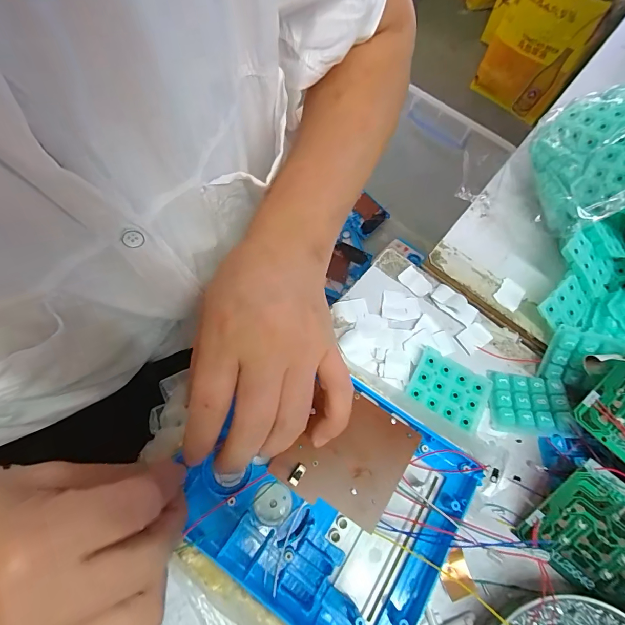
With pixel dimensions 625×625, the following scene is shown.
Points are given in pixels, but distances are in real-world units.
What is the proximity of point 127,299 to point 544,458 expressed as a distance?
317mm

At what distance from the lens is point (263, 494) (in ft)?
0.752

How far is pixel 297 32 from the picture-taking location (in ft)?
0.820

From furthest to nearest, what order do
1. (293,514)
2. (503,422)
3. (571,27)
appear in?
(571,27) → (503,422) → (293,514)

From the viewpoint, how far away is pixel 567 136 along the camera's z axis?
0.322 m

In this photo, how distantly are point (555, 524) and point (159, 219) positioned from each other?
1.058 ft

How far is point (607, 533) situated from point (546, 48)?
152.2 centimetres

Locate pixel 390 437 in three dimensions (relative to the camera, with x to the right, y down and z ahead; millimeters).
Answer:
(51, 82, 241)

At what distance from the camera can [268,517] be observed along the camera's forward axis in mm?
224

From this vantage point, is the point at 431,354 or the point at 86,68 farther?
the point at 431,354

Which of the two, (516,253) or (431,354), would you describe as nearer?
(431,354)

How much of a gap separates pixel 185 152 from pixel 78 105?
0.052 m

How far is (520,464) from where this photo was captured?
279 mm

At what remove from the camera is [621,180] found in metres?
0.288

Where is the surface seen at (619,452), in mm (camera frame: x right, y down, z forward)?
(201, 92, 241)

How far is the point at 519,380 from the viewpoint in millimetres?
295

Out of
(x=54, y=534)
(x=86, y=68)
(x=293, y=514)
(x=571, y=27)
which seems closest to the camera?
(x=54, y=534)

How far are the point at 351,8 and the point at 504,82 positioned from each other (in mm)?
1531

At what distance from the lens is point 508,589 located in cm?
24.7

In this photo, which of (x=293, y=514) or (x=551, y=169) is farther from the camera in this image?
(x=551, y=169)

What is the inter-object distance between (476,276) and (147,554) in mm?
308

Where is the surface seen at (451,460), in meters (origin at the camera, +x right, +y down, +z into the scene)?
(0.091, 0.097, 0.240)

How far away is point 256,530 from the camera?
220 millimetres
